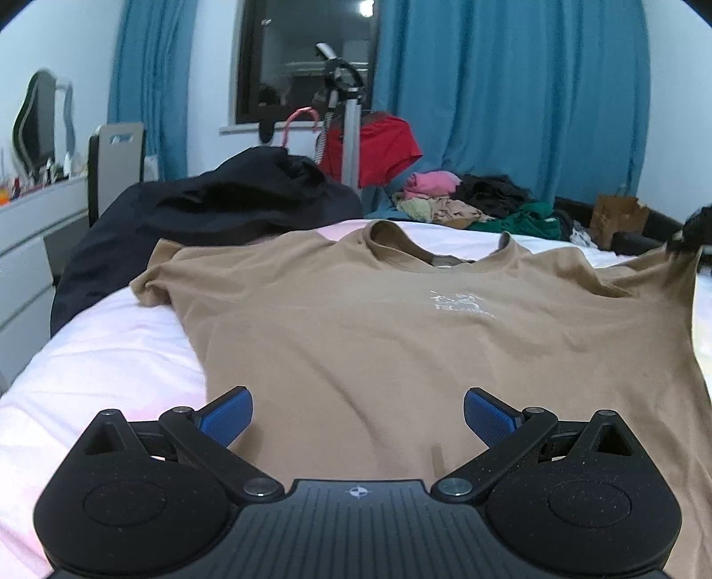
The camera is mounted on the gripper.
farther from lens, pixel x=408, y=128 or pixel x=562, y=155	Pixel x=562, y=155
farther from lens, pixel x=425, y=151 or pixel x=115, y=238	Pixel x=425, y=151
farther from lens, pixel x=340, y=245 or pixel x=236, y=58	Pixel x=236, y=58
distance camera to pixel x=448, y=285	0.345 m
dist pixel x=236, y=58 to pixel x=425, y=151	1.144 m
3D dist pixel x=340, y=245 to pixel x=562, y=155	1.691 m
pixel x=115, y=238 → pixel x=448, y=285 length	0.411 m
